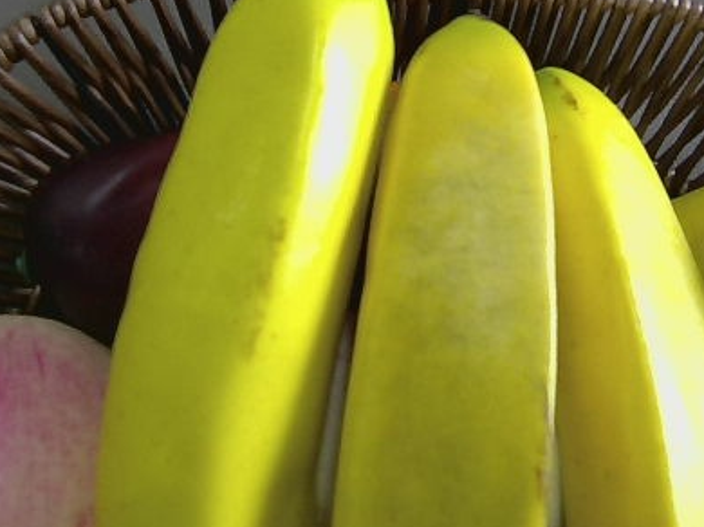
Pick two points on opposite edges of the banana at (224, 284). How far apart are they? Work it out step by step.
True size ≈ 4.1 cm
Opposite edges: (134, 272), (347, 301)
Size in pixels = √((347 − 134)² + (301 − 272)²) = 215 px
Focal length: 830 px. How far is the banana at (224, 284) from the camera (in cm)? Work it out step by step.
Depth = focal length × true size ÷ size in pixels = 830 × 4.1 ÷ 215 = 15.8 cm
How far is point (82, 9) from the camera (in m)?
0.210
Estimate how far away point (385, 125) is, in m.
0.175
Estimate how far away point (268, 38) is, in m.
0.163
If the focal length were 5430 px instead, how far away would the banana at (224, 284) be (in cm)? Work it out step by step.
Depth = focal length × true size ÷ size in pixels = 5430 × 4.1 ÷ 215 = 103.5 cm
